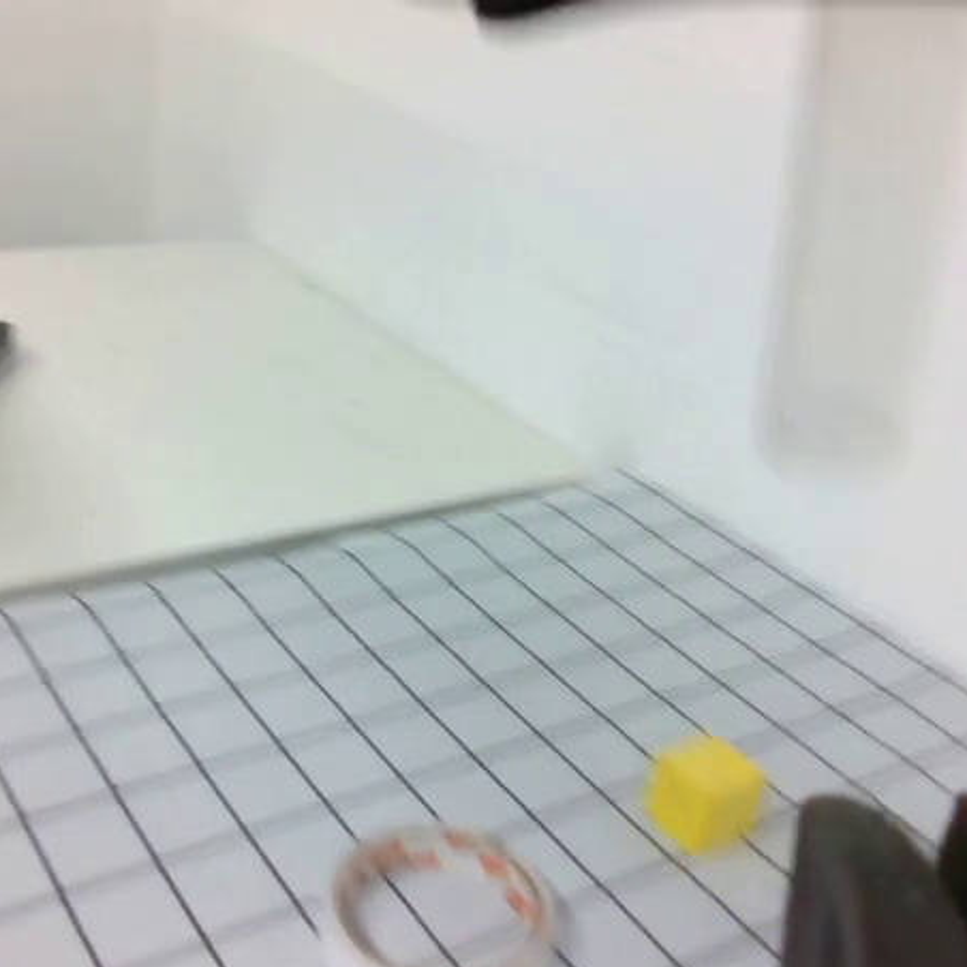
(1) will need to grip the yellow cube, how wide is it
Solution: Around 5.1 centimetres, I'd say.
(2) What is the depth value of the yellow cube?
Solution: 56.1 centimetres or so.
